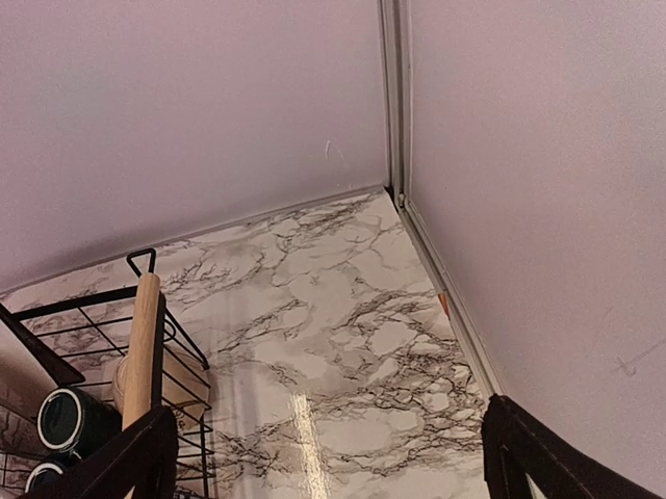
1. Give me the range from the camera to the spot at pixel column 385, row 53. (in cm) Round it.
44 centimetres
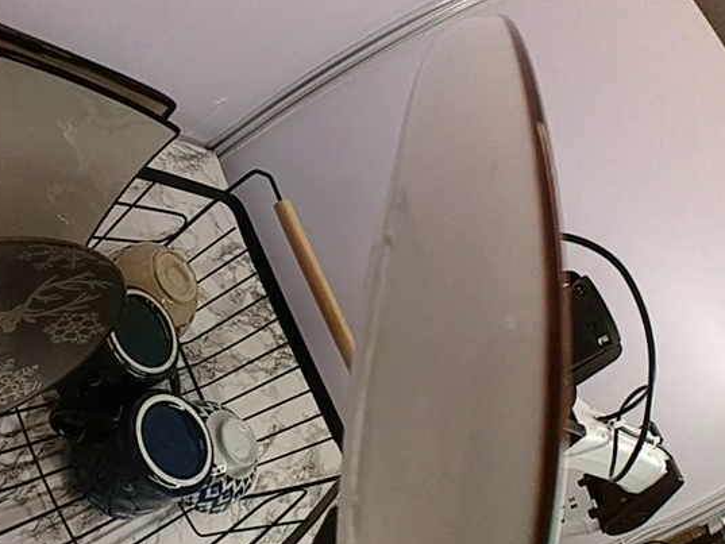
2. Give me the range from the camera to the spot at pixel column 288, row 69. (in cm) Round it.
73 centimetres
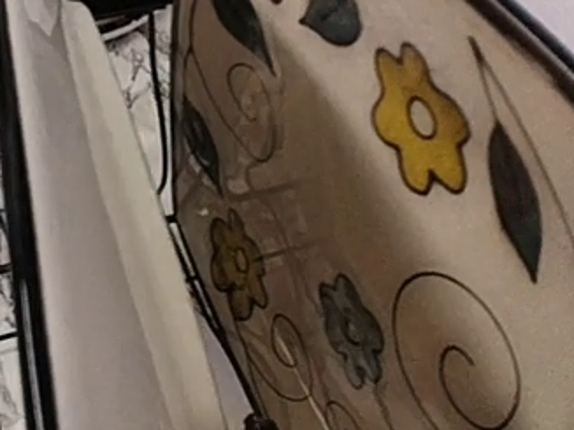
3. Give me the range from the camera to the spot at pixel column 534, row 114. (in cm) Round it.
9 centimetres
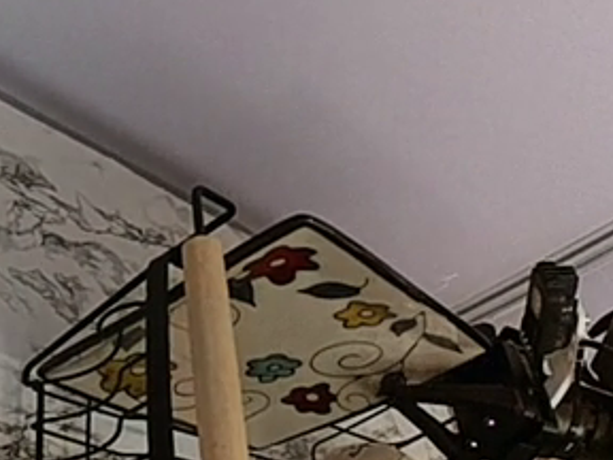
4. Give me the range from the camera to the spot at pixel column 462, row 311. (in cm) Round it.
107 centimetres
